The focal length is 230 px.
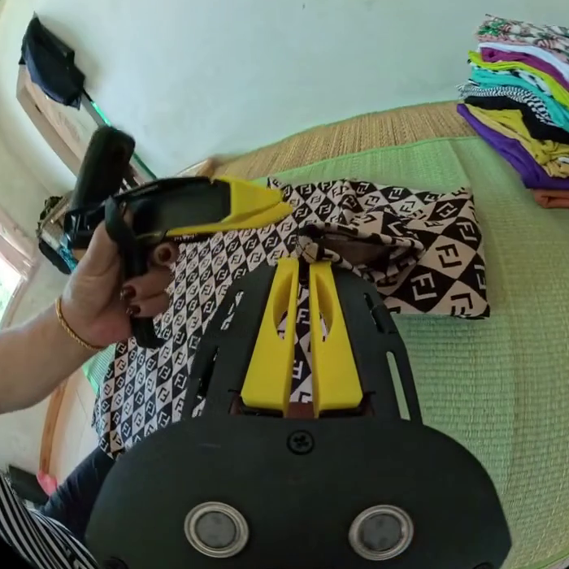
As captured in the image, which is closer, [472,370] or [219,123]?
[472,370]

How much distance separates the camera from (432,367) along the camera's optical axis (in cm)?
21.9

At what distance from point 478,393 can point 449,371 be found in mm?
42

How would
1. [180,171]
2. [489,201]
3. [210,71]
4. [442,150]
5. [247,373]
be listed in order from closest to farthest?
1. [247,373]
2. [489,201]
3. [442,150]
4. [210,71]
5. [180,171]

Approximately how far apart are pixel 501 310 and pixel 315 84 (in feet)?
2.807

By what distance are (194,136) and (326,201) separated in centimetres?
89.7

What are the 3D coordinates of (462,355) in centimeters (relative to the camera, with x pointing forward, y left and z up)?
(20.5, -19.8, -8.6)

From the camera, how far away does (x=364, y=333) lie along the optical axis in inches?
3.07

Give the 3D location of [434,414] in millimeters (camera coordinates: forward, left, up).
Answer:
(189, -153, -141)

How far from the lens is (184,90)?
730 millimetres

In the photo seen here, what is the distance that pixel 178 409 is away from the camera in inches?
13.44

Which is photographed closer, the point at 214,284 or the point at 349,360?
the point at 349,360

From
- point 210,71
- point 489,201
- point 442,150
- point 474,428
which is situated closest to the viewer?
point 474,428

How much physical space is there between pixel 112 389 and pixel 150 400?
0.598 feet

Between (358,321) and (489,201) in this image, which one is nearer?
(358,321)

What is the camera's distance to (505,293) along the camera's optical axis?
0.203m

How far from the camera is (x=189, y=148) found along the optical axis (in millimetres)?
992

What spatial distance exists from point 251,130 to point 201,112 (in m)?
0.259

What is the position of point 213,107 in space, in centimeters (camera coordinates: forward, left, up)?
(78.1, 32.4, 74.6)

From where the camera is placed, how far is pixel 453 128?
1.303 feet

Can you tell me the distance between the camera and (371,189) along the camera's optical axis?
0.405 m

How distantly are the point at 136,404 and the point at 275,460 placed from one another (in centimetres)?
50.8

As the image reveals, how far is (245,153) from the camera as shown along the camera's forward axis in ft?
3.081
